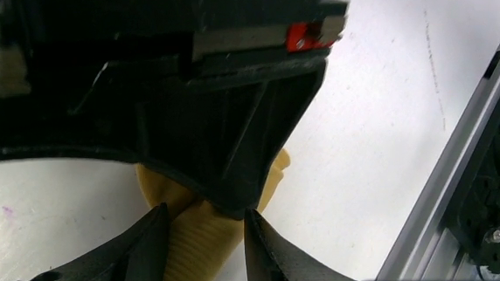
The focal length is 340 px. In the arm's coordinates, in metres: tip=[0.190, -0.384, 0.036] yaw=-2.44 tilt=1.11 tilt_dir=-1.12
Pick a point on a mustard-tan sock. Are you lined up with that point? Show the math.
Mustard-tan sock: pixel (205, 236)
Where the gripper would land if it went straight down: (205, 214)
Error right in the picture ≈ 0.000 m
Error up in the picture ≈ -0.009 m
Picture right, in the arm's axes = (cos(yaw), sin(yaw)) = (cos(-2.44), sin(-2.44)) = (-0.764, -0.645)
Picture up, in the arm's axes = (-sin(yaw), cos(yaw)) = (0.645, -0.764)
Move = error right * picture right + error up * picture up = 0.000 * (-0.764, -0.645) + (-0.009) * (0.645, -0.764) = (-0.006, 0.007) m
New position = tip + move = (0.190, -0.384) + (-0.006, 0.007) = (0.184, -0.377) m
Distance to move = sqrt((-0.006)^2 + 0.007^2) = 0.009 m
Lined up (within 0.02 m)? 0.009 < 0.02, so yes
